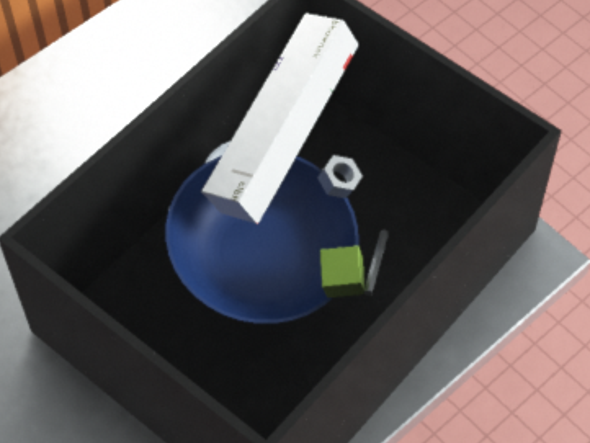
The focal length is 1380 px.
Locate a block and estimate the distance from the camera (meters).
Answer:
[342,272], 1.177 meters

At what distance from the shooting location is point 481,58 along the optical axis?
2404 millimetres

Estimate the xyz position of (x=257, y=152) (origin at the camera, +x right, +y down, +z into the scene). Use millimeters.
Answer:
(-33, -60, 1211)

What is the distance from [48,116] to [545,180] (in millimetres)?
522

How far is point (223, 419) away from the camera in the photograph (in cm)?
108.2

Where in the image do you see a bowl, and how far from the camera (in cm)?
(262, 252), 125.8 cm

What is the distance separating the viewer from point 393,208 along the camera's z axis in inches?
54.32

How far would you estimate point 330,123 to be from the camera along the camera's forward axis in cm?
143.6

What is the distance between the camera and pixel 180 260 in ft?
4.000

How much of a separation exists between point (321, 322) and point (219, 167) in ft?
0.634

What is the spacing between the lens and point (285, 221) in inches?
50.19

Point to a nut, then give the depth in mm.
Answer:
(344, 167), 1253 mm

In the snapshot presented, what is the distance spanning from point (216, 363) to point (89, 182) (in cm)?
21.1

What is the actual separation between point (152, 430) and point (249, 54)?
36.5cm

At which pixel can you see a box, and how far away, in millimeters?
[280, 118], 1221 millimeters

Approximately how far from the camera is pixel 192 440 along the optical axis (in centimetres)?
118.7

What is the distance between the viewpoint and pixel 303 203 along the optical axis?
127.5 centimetres

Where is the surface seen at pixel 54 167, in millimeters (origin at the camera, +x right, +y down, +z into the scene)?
(-244, -55, 1412)
